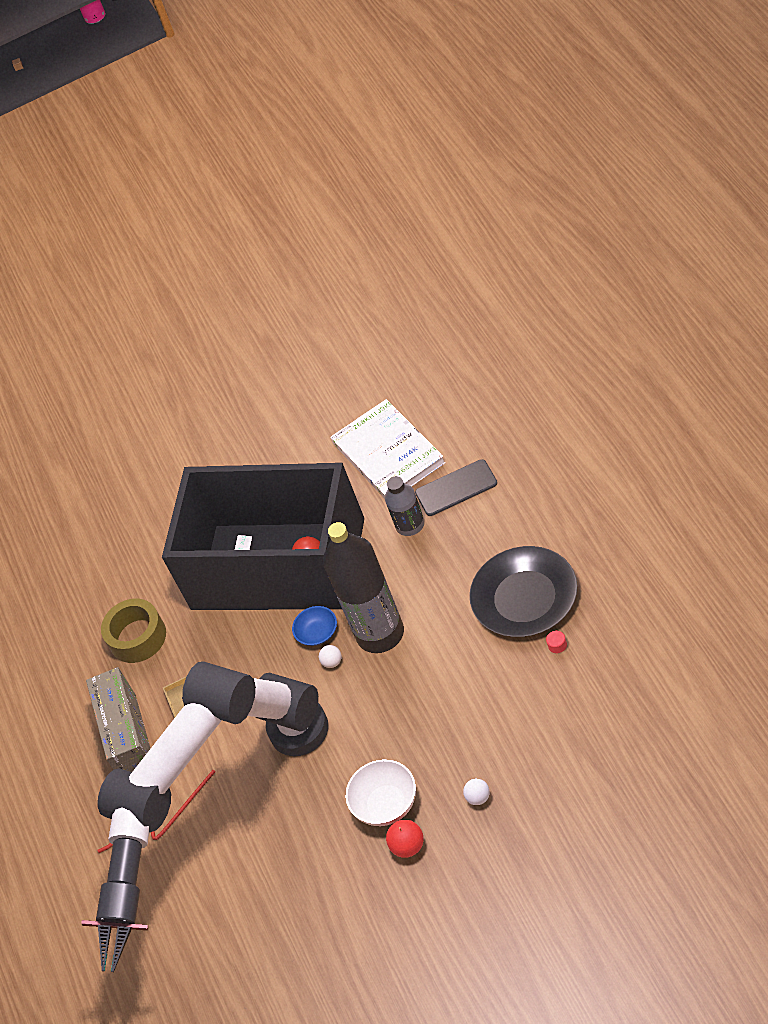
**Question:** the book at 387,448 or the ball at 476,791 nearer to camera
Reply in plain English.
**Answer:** Of the book at 387,448 and the ball at 476,791, the shallower in depth is the ball.

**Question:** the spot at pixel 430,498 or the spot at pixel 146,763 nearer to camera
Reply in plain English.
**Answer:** Of the spot at pixel 430,498 and the spot at pixel 146,763, the shallower in depth is the spot at pixel 146,763.

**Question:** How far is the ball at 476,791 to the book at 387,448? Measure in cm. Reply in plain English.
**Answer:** The ball at 476,791 and the book at 387,448 sit about 77 cm from each other.

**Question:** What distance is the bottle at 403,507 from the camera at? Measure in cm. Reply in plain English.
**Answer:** The bottle at 403,507 sits 341 cm from the camera.

